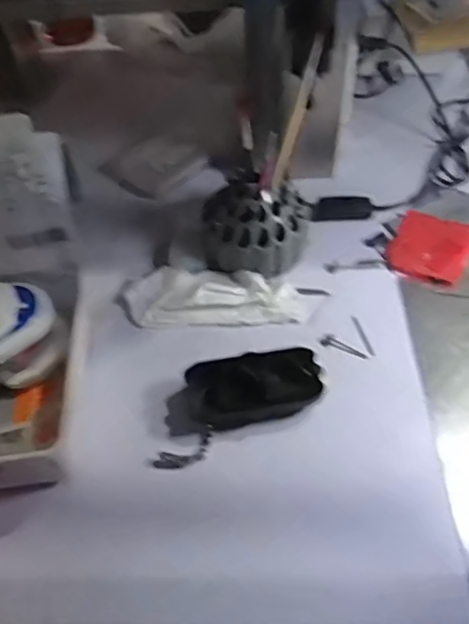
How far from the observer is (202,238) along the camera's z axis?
552 millimetres

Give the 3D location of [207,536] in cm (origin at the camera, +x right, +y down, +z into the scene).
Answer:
(-1.9, 16.1, 41.2)

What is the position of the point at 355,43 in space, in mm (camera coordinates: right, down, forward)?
(110, -245, 516)

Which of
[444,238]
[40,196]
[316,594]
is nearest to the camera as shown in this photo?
[316,594]

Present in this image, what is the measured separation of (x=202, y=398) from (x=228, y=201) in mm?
181

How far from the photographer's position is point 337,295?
53.7 centimetres

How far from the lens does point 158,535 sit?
41.5 centimetres

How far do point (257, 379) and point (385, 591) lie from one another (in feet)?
0.569

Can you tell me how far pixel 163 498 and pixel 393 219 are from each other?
355 mm

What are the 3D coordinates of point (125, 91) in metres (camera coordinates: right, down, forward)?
(-0.140, -0.285, 0.722)

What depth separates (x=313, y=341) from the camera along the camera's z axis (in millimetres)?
511

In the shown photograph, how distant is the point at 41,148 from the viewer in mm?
420

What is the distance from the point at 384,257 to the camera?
0.558m

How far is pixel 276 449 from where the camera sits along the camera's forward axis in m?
0.442

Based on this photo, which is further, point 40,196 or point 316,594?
point 40,196

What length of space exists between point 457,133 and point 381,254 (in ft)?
0.678

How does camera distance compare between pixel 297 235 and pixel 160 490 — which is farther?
pixel 297 235

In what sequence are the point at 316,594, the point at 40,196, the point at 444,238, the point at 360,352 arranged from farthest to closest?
the point at 444,238, the point at 360,352, the point at 40,196, the point at 316,594

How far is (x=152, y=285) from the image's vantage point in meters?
0.544

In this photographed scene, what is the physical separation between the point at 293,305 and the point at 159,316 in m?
0.123

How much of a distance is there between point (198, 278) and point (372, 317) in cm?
16.6

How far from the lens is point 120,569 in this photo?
40.5 cm

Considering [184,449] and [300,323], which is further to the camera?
[300,323]
